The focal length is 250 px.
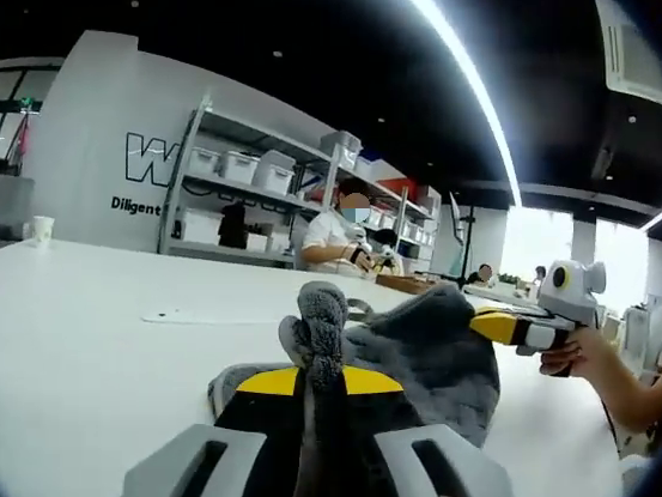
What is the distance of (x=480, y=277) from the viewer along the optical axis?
4.24 m

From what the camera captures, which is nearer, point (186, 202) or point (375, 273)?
point (375, 273)

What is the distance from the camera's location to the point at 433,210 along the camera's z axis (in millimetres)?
4675

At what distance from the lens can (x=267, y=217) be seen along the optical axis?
2.95m

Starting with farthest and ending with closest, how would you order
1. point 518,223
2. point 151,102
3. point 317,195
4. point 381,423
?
point 518,223, point 317,195, point 151,102, point 381,423

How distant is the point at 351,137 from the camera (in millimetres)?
2887

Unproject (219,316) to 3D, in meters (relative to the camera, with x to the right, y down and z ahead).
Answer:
(-0.178, 0.109, 0.369)

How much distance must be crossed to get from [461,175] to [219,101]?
431.8 centimetres

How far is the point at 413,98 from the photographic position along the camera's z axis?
2.51 meters

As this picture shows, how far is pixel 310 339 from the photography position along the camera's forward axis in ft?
0.37

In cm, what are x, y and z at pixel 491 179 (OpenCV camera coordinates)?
(317.6, -137.9, 414.2)

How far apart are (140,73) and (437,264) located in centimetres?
606.9

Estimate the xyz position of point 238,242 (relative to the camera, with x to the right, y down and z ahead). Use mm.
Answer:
(-905, -63, 2381)

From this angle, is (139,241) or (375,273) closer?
(375,273)

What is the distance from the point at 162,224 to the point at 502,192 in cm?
619.8

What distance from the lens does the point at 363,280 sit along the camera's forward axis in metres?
1.36

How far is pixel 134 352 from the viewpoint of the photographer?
0.613 ft

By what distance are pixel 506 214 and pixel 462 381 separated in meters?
6.12

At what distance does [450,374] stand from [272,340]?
0.792 ft

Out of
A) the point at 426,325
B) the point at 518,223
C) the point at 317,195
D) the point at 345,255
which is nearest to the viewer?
the point at 426,325

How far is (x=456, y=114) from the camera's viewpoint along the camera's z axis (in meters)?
2.60

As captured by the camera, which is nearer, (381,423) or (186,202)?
(381,423)

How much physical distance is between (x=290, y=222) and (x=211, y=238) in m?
1.19
